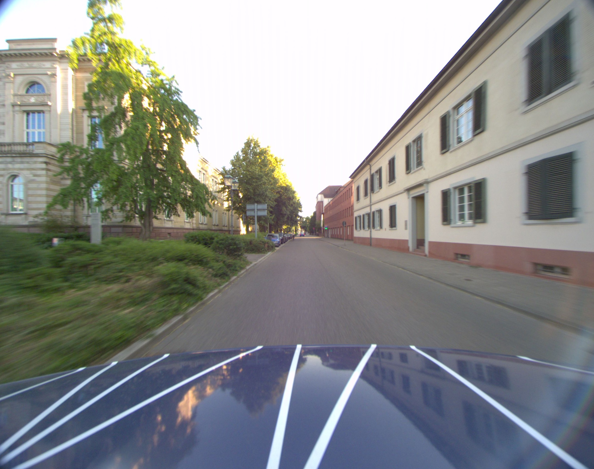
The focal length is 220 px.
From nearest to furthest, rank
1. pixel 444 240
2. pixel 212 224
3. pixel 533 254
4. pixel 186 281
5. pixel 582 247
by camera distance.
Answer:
pixel 186 281 < pixel 582 247 < pixel 533 254 < pixel 444 240 < pixel 212 224

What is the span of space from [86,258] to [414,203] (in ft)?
49.4

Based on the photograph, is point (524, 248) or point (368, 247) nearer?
point (524, 248)

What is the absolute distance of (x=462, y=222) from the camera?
9.62 meters

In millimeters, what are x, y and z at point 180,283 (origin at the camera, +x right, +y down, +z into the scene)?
(-2320, 982, 4430)

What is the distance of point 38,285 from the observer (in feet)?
15.0

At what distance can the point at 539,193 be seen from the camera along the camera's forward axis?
19.8ft

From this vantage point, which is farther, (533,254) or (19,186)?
(19,186)

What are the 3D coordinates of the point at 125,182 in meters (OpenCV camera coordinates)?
(-11.80, -3.55, 15.27)

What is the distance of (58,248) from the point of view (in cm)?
633

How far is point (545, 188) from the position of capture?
19.1 feet

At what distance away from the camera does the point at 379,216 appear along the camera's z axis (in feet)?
64.6

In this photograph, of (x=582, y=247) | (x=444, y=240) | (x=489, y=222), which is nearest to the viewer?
(x=582, y=247)

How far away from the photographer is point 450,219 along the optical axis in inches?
379

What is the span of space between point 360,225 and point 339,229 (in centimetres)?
1944

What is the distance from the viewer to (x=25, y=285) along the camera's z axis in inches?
177

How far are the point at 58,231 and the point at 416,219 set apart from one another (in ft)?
91.3

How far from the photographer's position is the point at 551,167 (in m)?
5.71

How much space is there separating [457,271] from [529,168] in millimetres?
3877

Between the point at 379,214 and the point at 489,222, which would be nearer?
the point at 489,222

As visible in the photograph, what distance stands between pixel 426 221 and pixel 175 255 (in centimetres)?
1175

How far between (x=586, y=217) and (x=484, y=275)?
292cm

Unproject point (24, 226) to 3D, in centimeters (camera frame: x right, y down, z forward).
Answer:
(-2367, -71, 1938)
